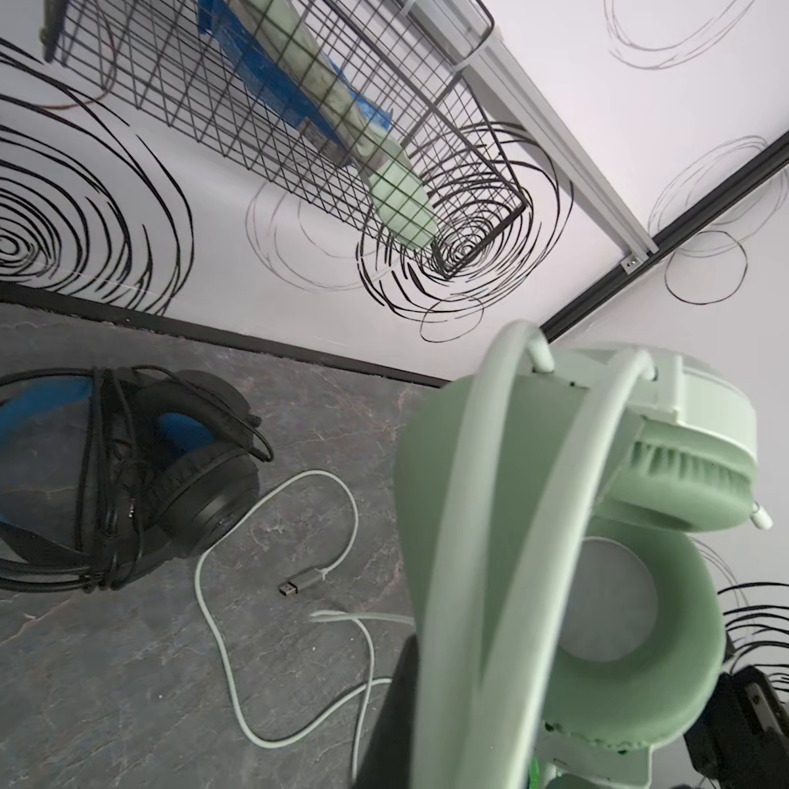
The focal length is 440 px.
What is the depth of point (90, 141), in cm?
37.5
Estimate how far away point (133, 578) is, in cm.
34.0
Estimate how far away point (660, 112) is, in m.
0.541
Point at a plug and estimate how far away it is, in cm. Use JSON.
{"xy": [308, 576], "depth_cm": 47.3}
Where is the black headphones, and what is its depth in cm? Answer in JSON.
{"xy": [168, 472], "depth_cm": 34.4}
